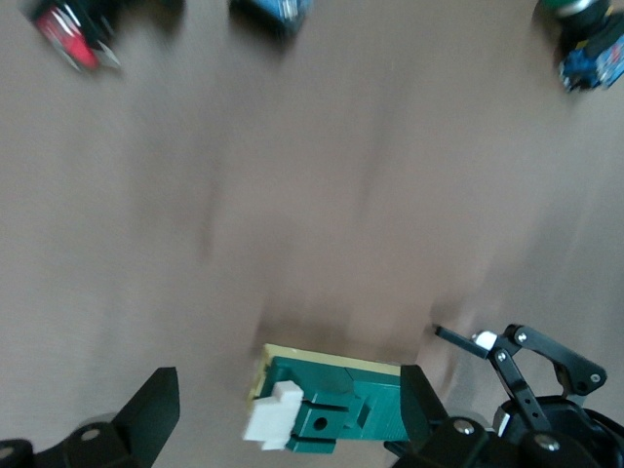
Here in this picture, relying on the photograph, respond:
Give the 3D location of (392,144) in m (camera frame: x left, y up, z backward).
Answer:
(-0.051, 0.059, -0.244)

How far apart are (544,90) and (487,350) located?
19.7 cm

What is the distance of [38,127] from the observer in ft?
0.580

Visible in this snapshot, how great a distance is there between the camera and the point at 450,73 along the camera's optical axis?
248 millimetres

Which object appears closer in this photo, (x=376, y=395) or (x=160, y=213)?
(x=160, y=213)

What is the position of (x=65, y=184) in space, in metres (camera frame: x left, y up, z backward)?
(0.124, 0.025, -0.186)

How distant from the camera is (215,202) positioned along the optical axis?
0.700 ft

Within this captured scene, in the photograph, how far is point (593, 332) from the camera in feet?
1.210

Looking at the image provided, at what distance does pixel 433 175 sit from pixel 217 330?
0.577ft

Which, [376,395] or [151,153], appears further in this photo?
[376,395]

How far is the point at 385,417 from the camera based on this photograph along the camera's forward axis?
243 mm

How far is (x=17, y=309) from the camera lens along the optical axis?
19.1 cm

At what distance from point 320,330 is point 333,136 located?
0.128 metres

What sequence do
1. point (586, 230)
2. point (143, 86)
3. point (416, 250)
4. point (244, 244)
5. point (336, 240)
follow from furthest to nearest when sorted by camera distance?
point (586, 230), point (416, 250), point (336, 240), point (244, 244), point (143, 86)

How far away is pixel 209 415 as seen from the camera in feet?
0.791

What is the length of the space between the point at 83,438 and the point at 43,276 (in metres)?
0.123

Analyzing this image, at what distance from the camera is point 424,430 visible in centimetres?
11.6

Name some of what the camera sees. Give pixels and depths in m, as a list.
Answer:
- switch [332, 410]: 0.214 m
